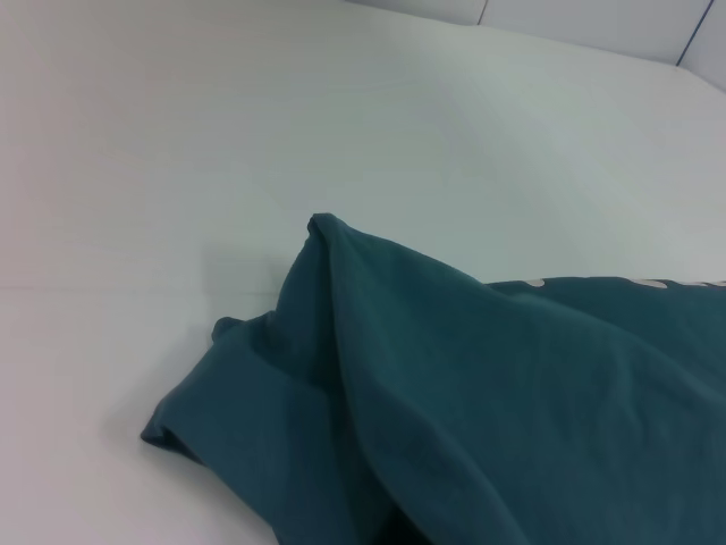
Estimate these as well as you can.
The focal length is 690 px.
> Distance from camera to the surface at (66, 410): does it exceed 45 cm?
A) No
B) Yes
A) No
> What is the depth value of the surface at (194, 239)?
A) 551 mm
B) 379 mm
B) 379 mm
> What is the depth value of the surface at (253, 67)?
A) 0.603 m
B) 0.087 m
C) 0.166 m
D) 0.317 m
A) 0.603 m
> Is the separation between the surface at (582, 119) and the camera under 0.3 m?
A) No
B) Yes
A) No
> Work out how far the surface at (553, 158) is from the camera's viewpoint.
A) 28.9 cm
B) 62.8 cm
B) 62.8 cm
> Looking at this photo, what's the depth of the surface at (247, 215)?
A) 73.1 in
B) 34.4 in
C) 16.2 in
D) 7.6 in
C) 16.2 in
